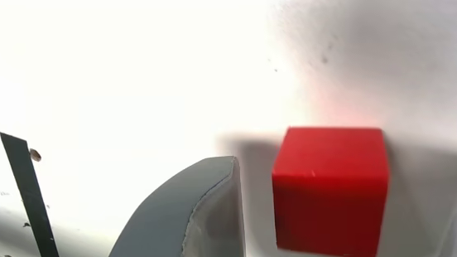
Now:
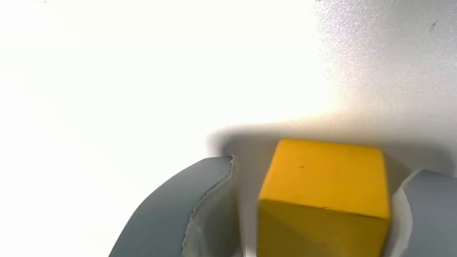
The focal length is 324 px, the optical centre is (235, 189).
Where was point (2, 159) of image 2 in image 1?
out of view
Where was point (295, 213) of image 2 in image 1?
moved
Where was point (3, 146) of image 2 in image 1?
out of view
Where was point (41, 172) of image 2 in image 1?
out of view
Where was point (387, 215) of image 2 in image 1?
moved
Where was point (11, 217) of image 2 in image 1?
out of view
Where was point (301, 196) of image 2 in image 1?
moved
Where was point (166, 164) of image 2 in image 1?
out of view
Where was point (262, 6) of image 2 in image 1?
out of view
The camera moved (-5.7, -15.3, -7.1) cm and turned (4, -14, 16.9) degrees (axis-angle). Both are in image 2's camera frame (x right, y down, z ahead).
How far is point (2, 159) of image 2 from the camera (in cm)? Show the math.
Match in image 1: out of view, so can't triangulate
Depth by eye ≈ 19.1 cm
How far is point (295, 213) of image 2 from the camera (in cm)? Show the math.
Match in image 1: it moved, so can't triangulate
Depth by eye ≈ 9.9 cm
